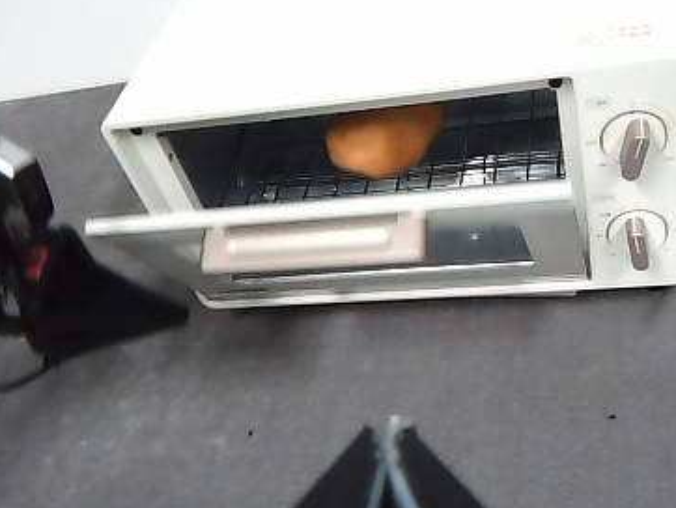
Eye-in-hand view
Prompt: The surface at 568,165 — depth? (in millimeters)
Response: 499

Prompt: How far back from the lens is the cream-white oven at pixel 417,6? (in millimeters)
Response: 549

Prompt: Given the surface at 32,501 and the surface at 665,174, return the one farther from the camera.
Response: surface at 32,501

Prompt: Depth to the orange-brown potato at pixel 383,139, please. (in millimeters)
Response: 533

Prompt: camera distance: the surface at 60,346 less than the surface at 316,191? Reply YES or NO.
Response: YES.

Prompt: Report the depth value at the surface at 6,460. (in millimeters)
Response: 631

